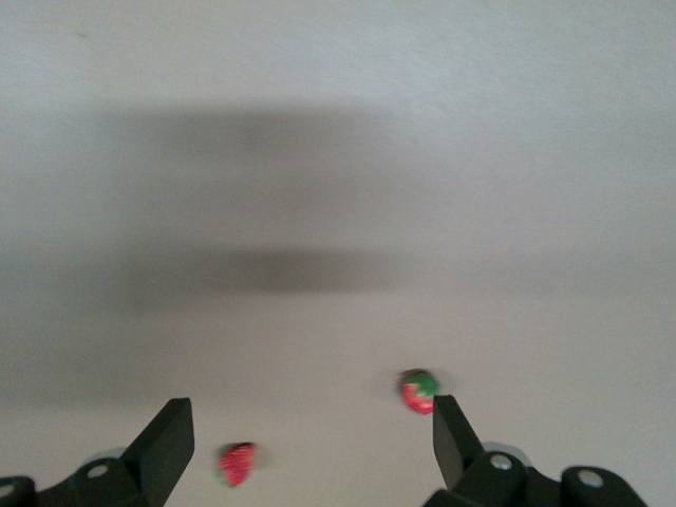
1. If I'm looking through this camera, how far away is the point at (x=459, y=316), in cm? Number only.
32.7
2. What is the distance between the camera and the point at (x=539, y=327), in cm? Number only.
33.0
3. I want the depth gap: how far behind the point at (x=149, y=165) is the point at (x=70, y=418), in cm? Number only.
7.8
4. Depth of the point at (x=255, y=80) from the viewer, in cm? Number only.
26.7
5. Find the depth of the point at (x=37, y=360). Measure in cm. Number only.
34.2
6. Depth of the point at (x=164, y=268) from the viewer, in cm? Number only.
31.3
